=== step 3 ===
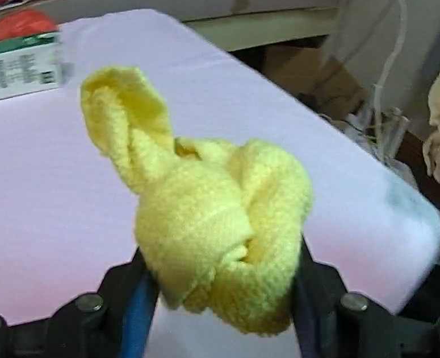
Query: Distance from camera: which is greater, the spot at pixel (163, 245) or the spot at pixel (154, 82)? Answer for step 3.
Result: spot at pixel (154, 82)
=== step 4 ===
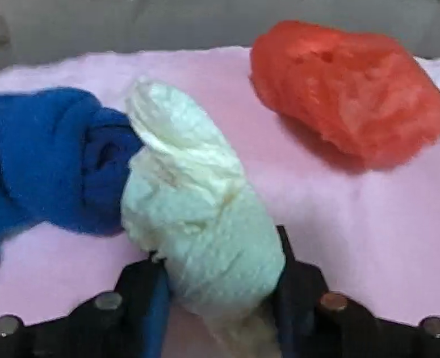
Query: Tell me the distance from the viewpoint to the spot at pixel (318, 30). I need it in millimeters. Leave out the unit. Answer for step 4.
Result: 146
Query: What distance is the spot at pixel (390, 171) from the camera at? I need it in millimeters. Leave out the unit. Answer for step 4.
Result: 166
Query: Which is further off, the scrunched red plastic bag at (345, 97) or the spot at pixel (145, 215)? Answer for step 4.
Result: scrunched red plastic bag at (345, 97)
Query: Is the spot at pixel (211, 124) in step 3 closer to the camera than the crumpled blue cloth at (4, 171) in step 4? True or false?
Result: False
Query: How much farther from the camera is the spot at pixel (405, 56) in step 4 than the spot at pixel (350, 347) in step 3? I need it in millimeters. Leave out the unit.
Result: 67
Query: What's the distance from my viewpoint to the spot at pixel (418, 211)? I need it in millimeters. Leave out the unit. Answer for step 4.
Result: 153
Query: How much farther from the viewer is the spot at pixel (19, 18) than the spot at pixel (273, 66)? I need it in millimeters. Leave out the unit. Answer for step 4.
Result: 59
